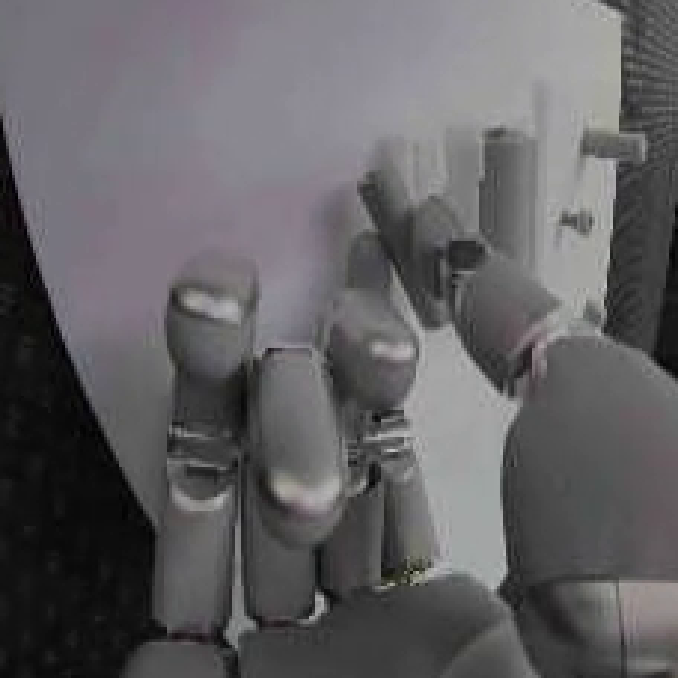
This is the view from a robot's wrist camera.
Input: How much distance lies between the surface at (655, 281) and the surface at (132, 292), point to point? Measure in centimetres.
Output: 68.8 centimetres or so.
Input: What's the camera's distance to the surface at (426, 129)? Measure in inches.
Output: About 5.9 inches.
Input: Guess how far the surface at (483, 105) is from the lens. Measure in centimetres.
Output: Looks like 16.6 centimetres.
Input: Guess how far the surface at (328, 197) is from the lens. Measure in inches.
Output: Its depth is about 5.3 inches.
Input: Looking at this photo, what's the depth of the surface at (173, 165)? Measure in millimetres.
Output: 106 millimetres.
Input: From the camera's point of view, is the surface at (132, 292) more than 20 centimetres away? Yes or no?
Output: No.
